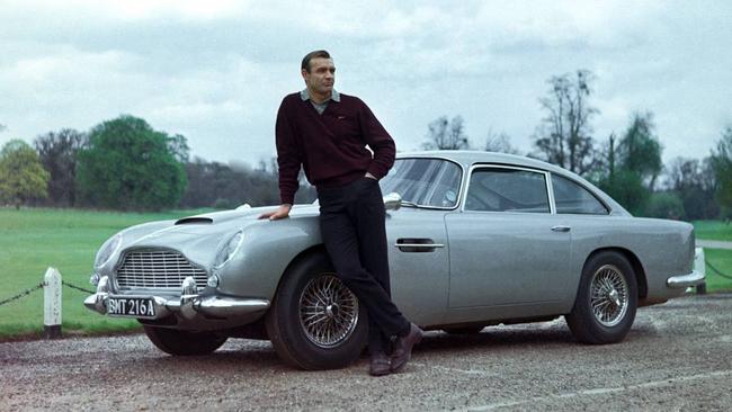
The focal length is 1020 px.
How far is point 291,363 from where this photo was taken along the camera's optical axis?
6.70 metres

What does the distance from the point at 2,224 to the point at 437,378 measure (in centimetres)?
1668

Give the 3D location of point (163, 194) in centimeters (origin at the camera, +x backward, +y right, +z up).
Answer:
(-2081, -411, 24)

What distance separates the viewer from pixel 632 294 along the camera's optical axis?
892 centimetres

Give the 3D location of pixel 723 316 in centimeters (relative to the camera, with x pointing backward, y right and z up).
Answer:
(-1159, 405, -126)

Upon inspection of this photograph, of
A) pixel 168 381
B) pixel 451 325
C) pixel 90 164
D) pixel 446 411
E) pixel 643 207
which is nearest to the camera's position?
pixel 446 411

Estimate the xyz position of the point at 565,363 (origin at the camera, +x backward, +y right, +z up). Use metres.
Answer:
(-7.39, 1.45, -1.14)

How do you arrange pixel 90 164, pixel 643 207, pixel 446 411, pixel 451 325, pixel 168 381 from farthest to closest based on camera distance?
pixel 643 207
pixel 90 164
pixel 451 325
pixel 168 381
pixel 446 411

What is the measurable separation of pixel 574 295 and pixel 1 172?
1446cm

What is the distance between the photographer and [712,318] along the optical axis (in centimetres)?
1145

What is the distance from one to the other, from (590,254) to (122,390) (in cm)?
435

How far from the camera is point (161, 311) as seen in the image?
6562mm

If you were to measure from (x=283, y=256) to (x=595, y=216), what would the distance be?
347cm

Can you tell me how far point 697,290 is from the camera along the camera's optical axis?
59.6 ft

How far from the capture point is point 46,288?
10664 mm

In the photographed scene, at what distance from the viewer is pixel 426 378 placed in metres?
6.49

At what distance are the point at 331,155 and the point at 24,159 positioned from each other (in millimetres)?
15147

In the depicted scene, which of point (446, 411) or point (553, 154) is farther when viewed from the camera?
point (553, 154)

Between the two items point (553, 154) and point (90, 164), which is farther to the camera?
point (553, 154)

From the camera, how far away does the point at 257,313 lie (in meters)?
6.57

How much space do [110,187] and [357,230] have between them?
15.8m

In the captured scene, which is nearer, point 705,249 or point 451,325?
point 451,325

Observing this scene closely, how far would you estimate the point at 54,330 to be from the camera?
10891mm
